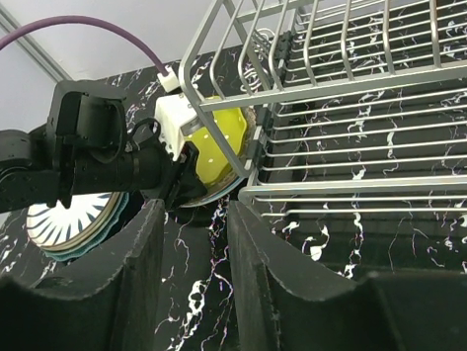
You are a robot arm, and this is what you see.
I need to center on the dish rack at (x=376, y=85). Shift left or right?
right

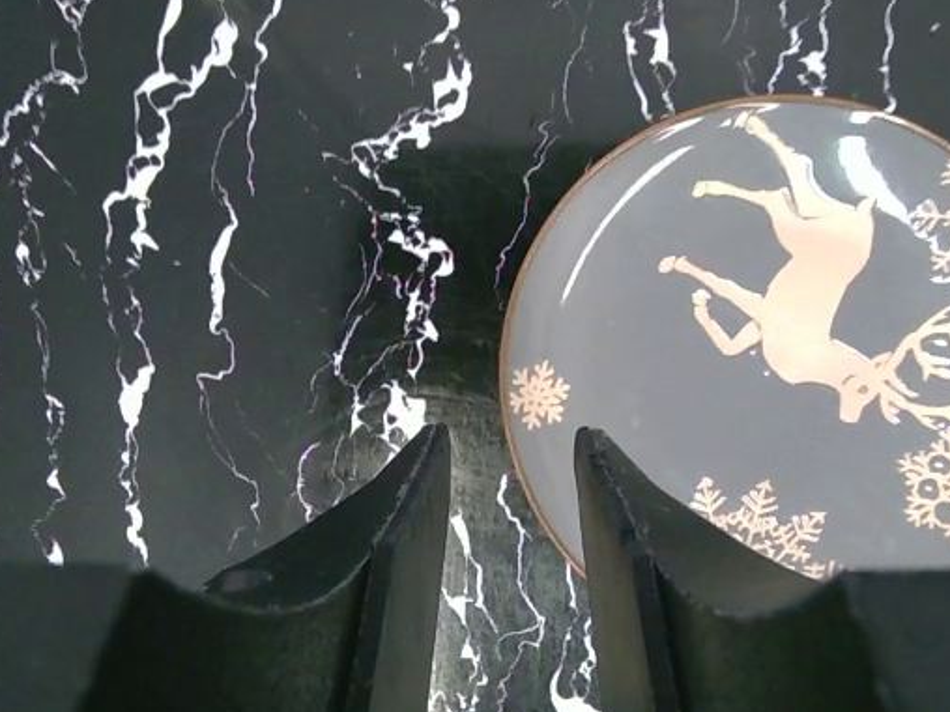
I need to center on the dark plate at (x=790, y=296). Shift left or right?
right

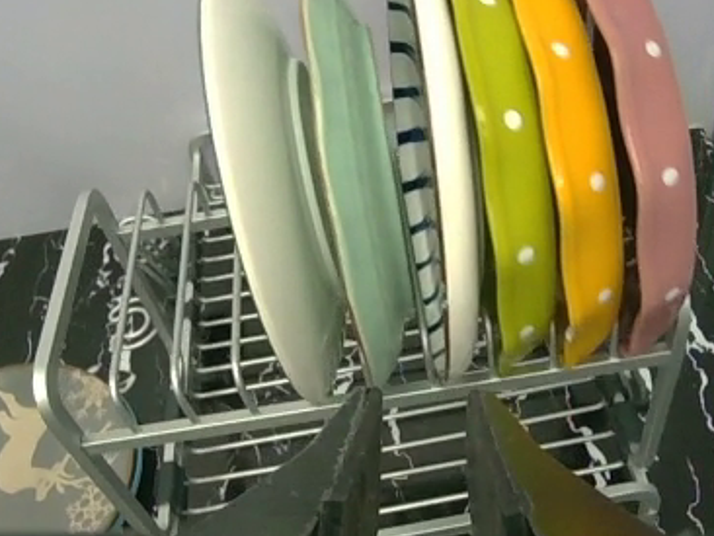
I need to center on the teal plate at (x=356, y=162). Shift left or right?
left

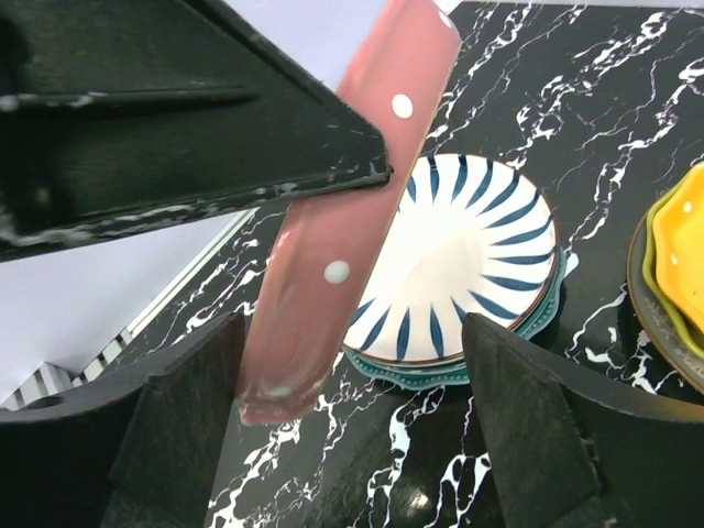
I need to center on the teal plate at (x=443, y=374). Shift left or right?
right

